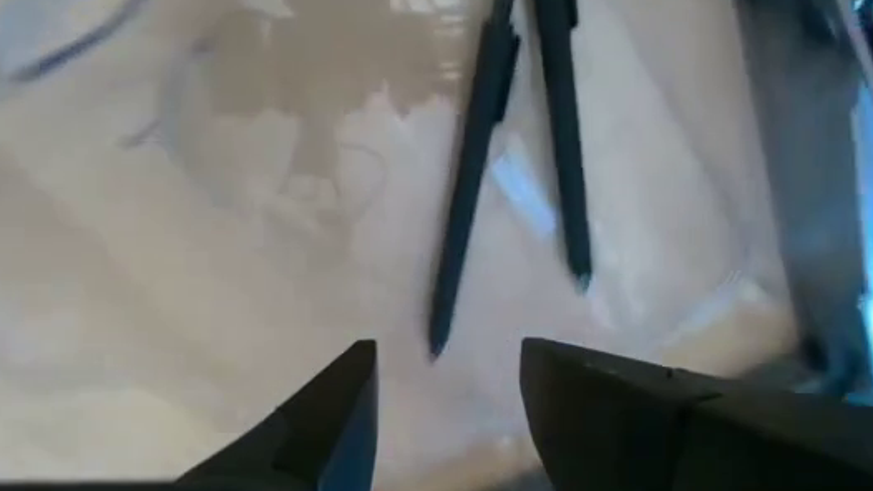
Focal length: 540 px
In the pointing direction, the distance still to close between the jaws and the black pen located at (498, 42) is 3.6 in.
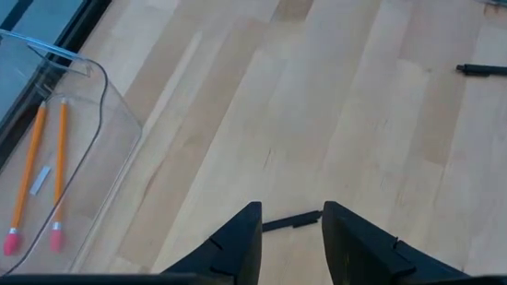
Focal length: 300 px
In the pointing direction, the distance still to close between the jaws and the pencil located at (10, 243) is 7.8 in.
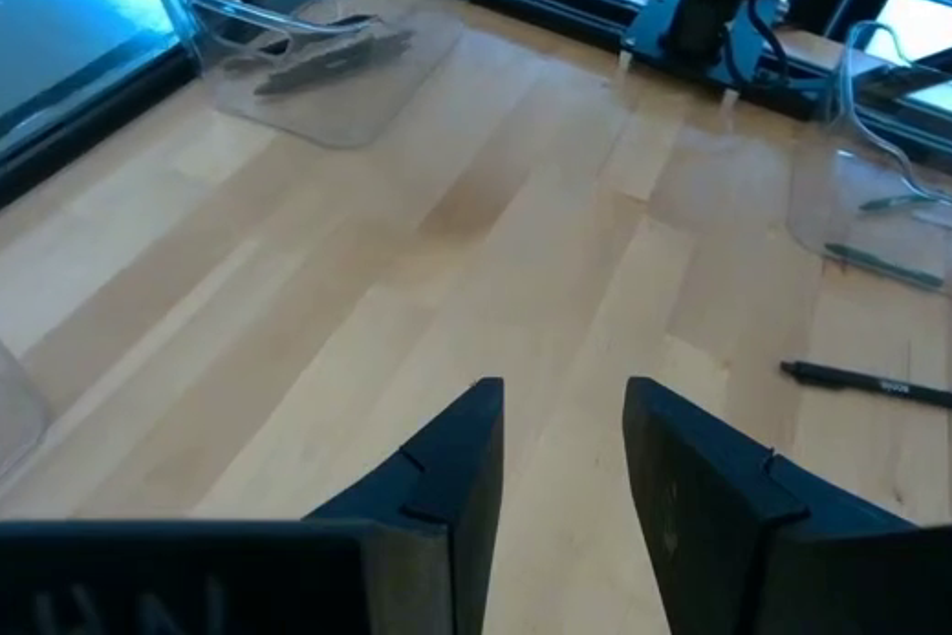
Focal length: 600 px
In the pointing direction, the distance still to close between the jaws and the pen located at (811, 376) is 9.9 in.
